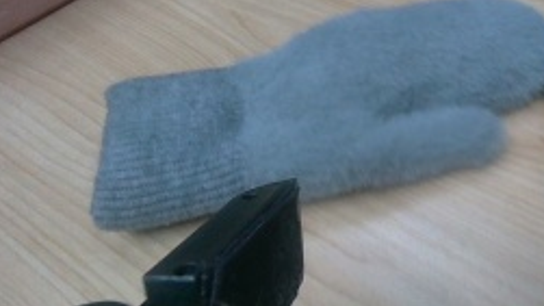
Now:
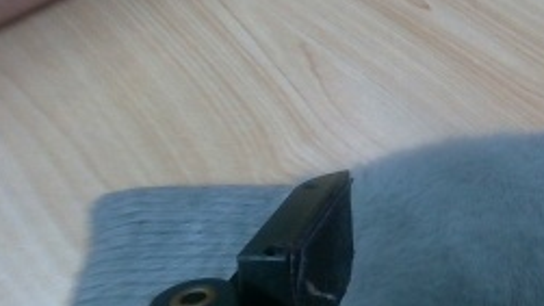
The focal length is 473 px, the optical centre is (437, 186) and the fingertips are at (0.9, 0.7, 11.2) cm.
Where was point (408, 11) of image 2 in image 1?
out of view
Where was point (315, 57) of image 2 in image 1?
[242, 17]
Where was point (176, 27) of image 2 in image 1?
[139, 16]
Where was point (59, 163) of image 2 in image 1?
[71, 103]
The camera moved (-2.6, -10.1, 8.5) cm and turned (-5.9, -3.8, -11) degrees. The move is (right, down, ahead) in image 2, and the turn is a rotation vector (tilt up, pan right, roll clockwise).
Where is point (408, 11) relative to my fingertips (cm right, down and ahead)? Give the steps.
In image 1: out of view, so can't triangulate
Estimated depth ≈ 22.7 cm
Right of the camera = (x − centre x) × depth ÷ focal length = (408 − 437) × 22.7 ÷ 473 = -1.4 cm
Down from the camera = (y − centre y) × depth ÷ focal length = (11 − 186) × 22.7 ÷ 473 = -8.4 cm
Offset = (right, down, depth) − fingertips = (-1.4, -8.4, 22.7) − (0.9, 0.7, 11.2) = (-2.3, -9.1, 11.5) cm
Is that point where the fingertips would close? no
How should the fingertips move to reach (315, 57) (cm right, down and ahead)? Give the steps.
In image 1: (242, 17)
Lens distortion: small
Corrected for the turn = (242, 17) rotated by (5.9, 3.8, 11) degrees = (310, -68)
Disparity in y = -68 − 57 = -125 px
Pixels from centre = -68 − 186 = -254 px
Depth = (focal length × move down − pixels from centre × move ahead) ÷ disparity = (473 × (-10.1) − (-254) × 8.5) ÷ (-125) = (-4777.3 − (-2159)) ÷ (-125) = -2618.3 ÷ (-125) = 20.9 cm
Right of the camera = (x − centre x) × depth ÷ focal length = (315 − 437) × 20.9 ÷ 473 = -5.4 cm
Down from the camera = (y − centre y) × depth ÷ focal length = (57 − 186) × 20.9 ÷ 473 = -5.7 cm
Offset = (right, down, depth) − fingertips = (-5.4, -5.7, 20.9) − (0.9, 0.7, 11.2) = (-6.3, -6.4, 9.7) cm
Is that point where the fingertips would close? no
